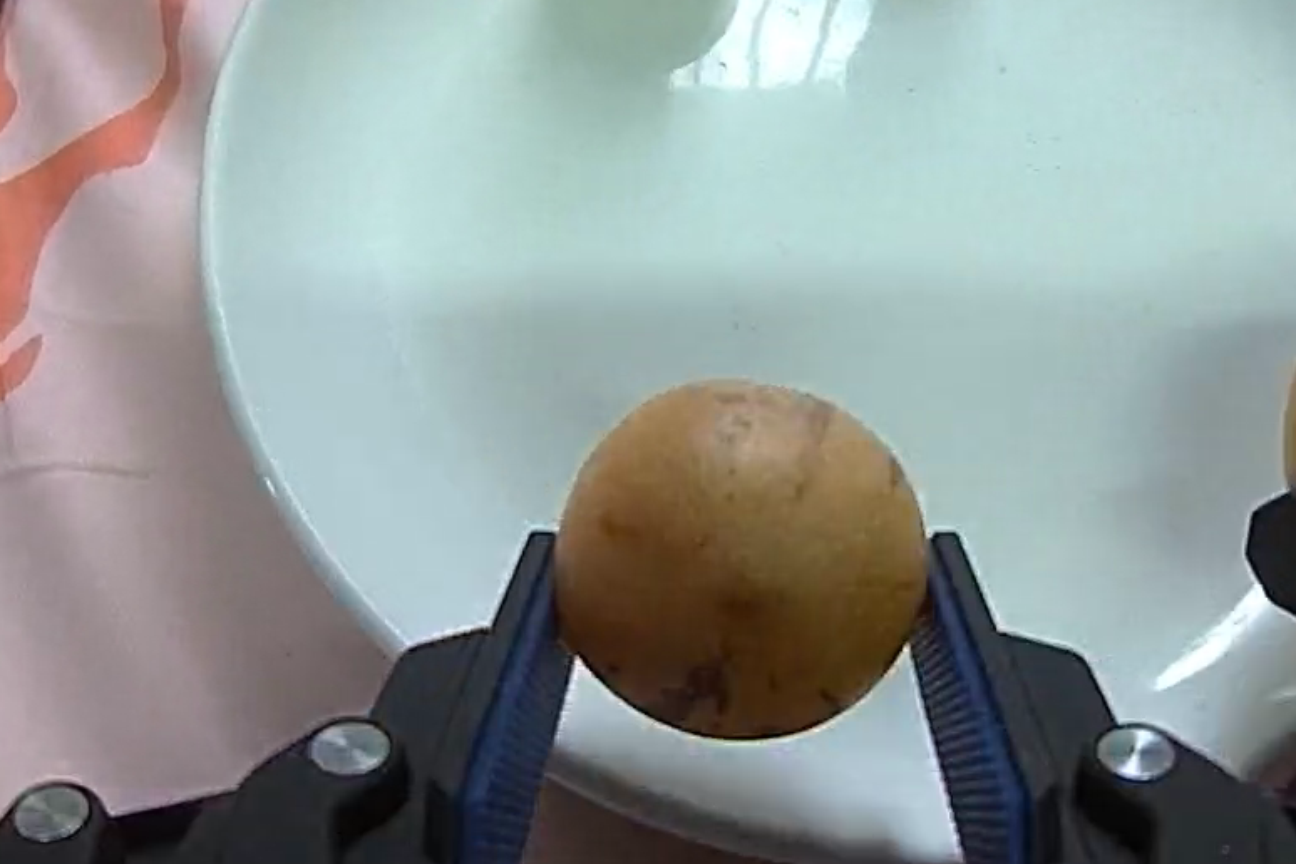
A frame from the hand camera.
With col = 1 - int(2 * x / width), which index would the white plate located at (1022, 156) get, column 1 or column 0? column 0
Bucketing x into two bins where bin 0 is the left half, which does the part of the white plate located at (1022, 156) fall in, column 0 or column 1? column 1
